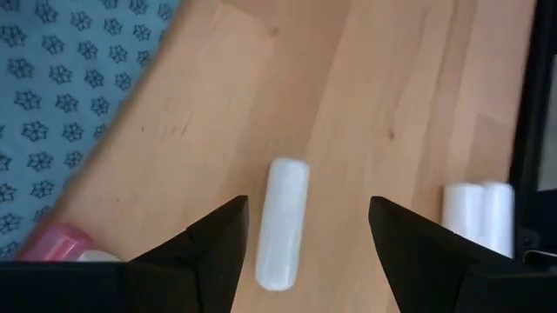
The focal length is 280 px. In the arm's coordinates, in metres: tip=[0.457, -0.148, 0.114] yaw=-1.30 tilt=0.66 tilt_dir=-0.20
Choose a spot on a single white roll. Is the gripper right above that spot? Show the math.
Single white roll: at (284, 222)
Where the gripper would land: (250, 215)
Gap right in the picture ≈ 0.020 m
Gap up in the picture ≈ -0.004 m
Picture right, in the arm's axes = (cos(yaw), sin(yaw)) = (cos(-1.30), sin(-1.30)) = (0.267, -0.964)
Picture up, in the arm's axes = (-sin(yaw), cos(yaw)) = (0.964, 0.267)
Move = gap right · picture right + gap up · picture up = 0.020 · (0.267, -0.964) + (-0.004) · (0.964, 0.267) = (0.001, -0.020) m
Goal = tip + move = (0.457, -0.148) + (0.001, -0.020) = (0.458, -0.168) m
Length of the move = √(0.001² + (-0.020)²) = 0.02002 m
Lined up (within 0.02 m)? 0.02002 ≥ 0.02, so no
